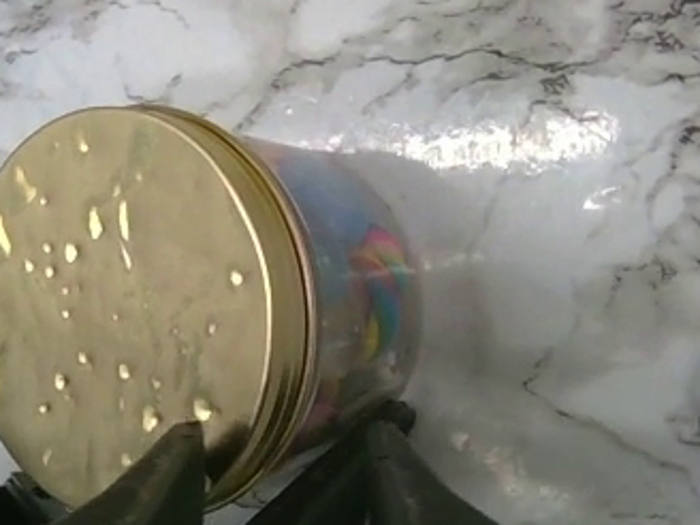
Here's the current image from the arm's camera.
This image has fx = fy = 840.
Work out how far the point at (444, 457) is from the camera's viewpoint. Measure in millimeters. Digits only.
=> 200
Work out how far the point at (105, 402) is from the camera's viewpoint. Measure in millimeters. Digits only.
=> 161
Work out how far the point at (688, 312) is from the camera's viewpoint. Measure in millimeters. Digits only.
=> 175
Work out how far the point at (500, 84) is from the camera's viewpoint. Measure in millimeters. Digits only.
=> 192
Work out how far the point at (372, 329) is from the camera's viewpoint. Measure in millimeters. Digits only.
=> 177
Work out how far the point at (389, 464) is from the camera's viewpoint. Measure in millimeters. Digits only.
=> 120
